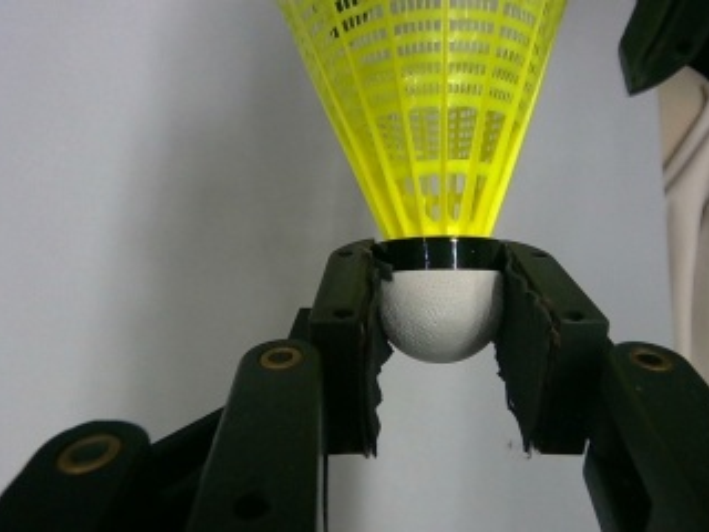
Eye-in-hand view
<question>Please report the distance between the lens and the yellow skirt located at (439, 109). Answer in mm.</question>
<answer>75 mm.</answer>
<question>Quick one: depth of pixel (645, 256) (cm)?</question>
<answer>20.2 cm.</answer>
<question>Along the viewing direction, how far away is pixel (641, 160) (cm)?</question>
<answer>21.2 cm.</answer>
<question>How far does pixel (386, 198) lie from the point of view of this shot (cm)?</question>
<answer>8.0 cm.</answer>
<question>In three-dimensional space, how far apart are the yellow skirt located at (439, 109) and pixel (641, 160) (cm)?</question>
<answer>18.4 cm.</answer>
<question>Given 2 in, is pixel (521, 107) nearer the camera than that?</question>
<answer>No.</answer>
